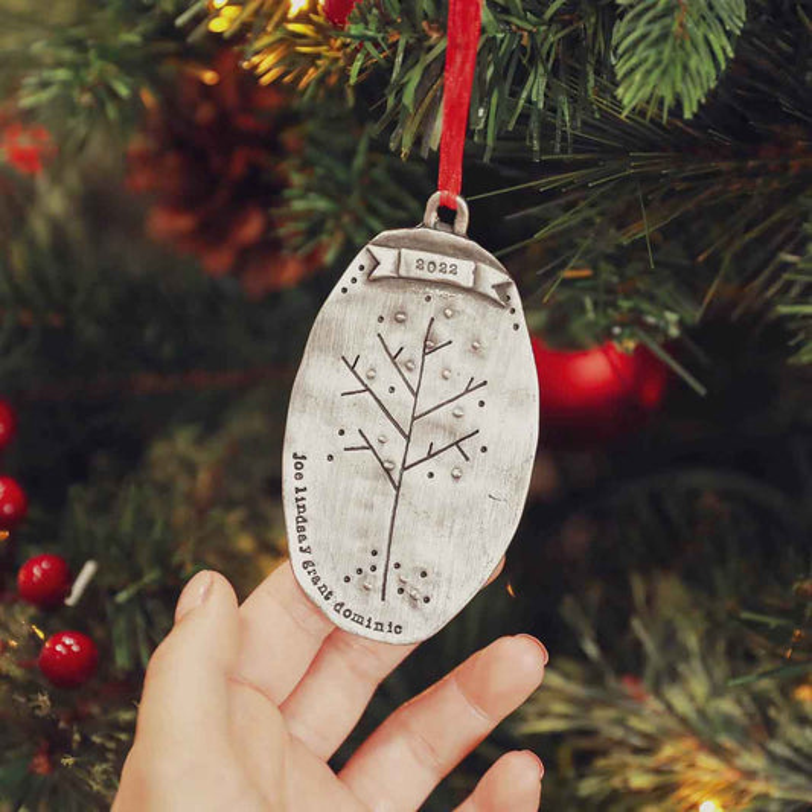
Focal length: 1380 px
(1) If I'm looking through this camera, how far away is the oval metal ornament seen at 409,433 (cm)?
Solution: 35.9 cm
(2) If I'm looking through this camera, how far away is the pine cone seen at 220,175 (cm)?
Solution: 43.8 cm
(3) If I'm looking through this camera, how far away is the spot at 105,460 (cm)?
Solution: 45.0 cm
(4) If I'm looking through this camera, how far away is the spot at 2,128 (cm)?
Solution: 45.3 cm
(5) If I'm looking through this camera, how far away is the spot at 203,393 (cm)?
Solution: 46.7 cm
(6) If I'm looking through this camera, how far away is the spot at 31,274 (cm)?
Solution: 43.8 cm
